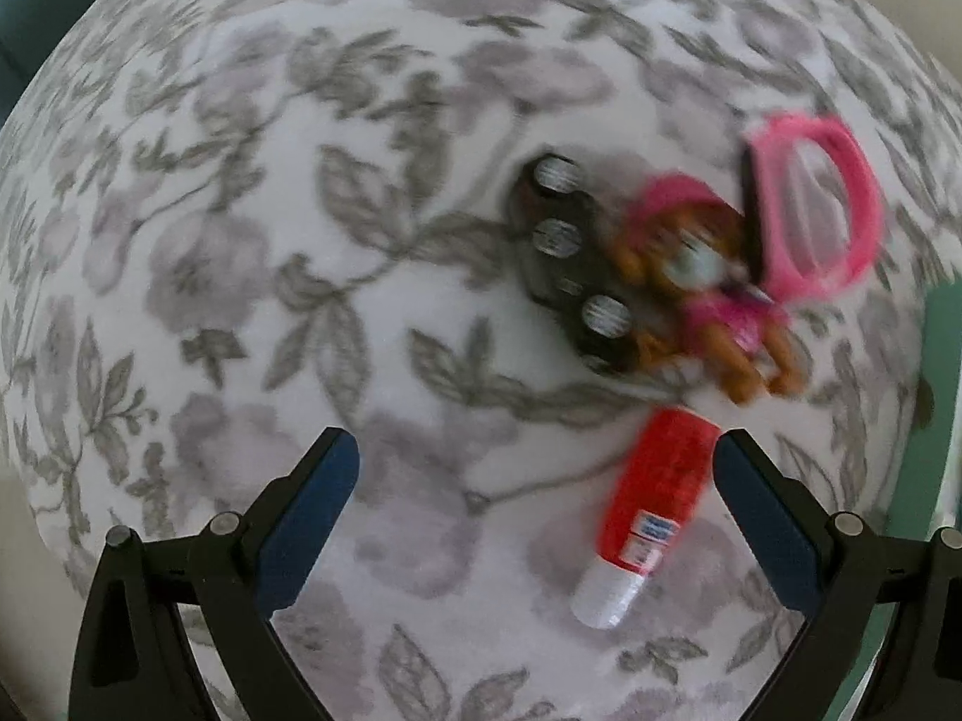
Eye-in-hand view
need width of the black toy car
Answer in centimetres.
~2.6 cm

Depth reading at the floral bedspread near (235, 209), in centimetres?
~14.8 cm

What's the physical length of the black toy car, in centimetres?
~6.7 cm

